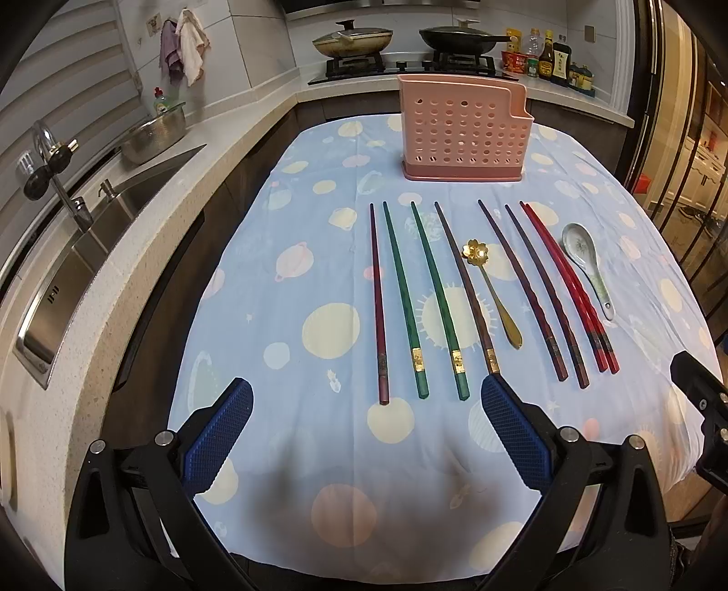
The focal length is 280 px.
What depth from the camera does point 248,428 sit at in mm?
190

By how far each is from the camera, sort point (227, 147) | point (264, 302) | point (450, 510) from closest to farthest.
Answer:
point (450, 510), point (264, 302), point (227, 147)

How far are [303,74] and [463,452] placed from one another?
1548 millimetres

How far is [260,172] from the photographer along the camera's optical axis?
1.879ft

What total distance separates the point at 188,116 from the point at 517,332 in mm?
1163

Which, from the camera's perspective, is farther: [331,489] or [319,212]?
[319,212]

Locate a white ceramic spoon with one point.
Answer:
(587, 268)

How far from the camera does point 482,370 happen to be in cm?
20.0

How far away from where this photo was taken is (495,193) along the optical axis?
1.095 feet

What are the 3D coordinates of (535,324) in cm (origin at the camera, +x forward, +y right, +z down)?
(21.6, 15.2, 2.6)

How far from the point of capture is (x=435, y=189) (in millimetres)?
348

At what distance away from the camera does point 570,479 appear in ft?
0.146

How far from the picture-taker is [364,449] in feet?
0.576

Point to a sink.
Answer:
[113,221]

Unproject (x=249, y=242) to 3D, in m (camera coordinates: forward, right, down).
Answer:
(0.325, -0.144, -0.066)

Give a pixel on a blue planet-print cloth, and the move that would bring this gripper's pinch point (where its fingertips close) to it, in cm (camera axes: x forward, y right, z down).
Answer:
[318, 282], offset (14.1, -4.5, -4.7)

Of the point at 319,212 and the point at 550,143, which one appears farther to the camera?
the point at 550,143

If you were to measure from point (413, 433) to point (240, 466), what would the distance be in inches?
5.29

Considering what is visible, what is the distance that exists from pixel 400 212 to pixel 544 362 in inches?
9.02

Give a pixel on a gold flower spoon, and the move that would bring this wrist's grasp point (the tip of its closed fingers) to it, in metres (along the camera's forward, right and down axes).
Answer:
[493, 296], offset (0.109, 0.119, -0.034)

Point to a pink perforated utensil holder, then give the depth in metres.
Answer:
(463, 129), 0.296 metres

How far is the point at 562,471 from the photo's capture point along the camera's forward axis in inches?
1.91
